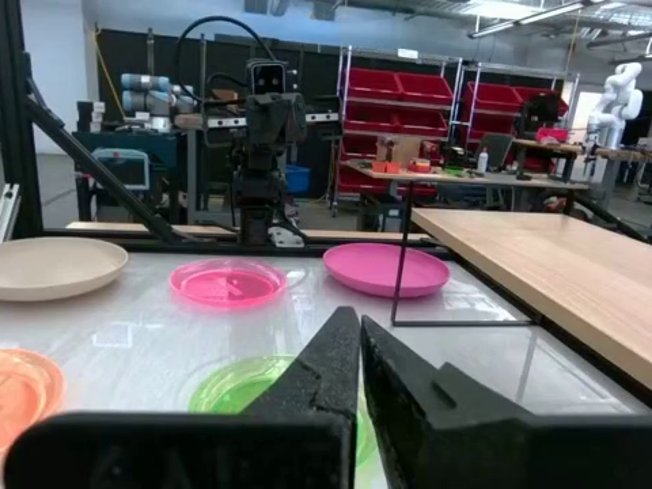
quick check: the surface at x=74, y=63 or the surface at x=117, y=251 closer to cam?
the surface at x=117, y=251
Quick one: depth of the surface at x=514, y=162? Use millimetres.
3675 mm
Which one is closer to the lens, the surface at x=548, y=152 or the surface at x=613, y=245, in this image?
the surface at x=613, y=245
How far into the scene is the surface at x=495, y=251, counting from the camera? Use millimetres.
355 mm
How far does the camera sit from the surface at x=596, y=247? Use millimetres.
399 mm
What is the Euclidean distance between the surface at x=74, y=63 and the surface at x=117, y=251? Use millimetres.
4421 mm
